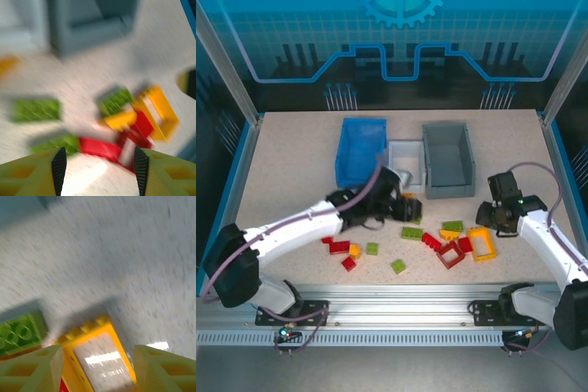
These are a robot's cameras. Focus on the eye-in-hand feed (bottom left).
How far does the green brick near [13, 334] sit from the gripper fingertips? Approximately 0.115m.
